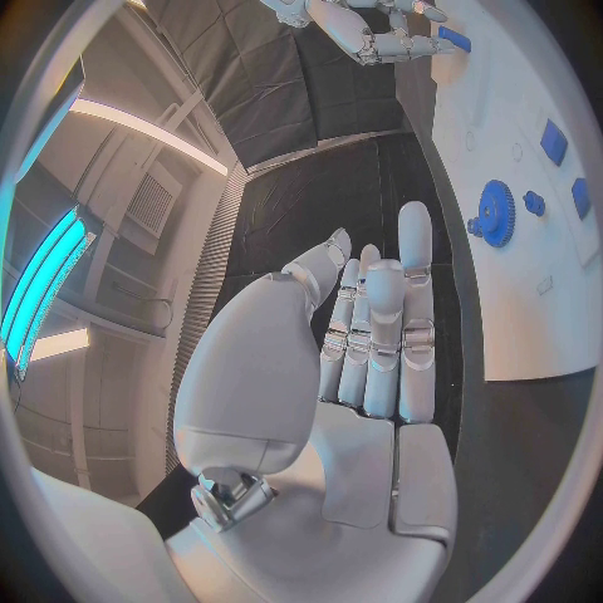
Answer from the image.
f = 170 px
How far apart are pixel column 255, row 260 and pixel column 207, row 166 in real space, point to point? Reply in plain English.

The 3D distance between pixel column 255, row 260 and pixel column 207, row 166 comes to 123.6cm.

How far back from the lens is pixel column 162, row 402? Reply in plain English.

Pixel column 162, row 402 lies at roughly 108.8cm from the camera.

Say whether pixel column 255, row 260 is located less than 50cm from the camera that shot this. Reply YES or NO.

NO

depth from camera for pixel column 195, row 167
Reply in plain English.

The range from the camera to pixel column 195, row 167 is 167.7cm.

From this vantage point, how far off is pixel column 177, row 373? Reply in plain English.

Looking through the camera, pixel column 177, row 373 is about 106.9cm away.

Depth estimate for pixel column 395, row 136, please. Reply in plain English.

The range from the camera to pixel column 395, row 136 is 82.4cm.

